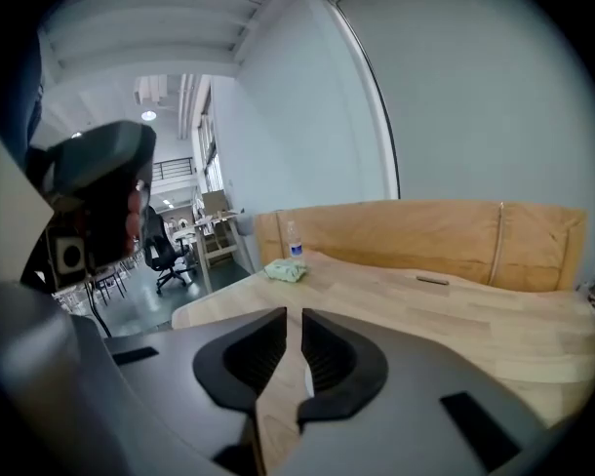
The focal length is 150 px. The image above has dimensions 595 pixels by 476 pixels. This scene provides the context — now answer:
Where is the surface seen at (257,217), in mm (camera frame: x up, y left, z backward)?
(207, 399, -1416)

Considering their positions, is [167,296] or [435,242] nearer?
[435,242]

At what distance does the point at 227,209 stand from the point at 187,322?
205.9 centimetres

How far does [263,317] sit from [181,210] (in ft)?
24.72

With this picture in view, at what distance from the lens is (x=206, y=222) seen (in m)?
1.24

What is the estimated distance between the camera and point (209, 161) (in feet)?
13.00

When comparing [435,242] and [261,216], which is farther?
[261,216]

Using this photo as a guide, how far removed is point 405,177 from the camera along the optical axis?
59.3cm

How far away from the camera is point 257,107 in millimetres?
1065

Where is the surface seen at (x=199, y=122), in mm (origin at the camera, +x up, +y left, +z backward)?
(4404, 3727, -4140)

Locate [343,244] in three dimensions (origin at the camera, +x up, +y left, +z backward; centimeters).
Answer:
(-3.3, -24.4, -75.6)

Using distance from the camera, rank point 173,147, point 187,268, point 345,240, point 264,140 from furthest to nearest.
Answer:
point 173,147, point 187,268, point 264,140, point 345,240

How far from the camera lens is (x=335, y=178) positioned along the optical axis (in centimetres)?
73.6

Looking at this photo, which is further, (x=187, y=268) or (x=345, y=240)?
(x=187, y=268)

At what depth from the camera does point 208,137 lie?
362.9 cm

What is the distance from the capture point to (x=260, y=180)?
133.4cm

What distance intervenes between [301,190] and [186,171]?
7.06 m

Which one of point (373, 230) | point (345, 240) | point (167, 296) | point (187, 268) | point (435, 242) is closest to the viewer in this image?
point (435, 242)

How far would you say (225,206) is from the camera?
2.18 metres

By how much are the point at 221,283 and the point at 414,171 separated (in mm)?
2206

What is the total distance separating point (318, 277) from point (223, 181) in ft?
8.03

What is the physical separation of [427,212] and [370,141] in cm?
36.7

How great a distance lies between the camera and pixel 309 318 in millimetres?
93
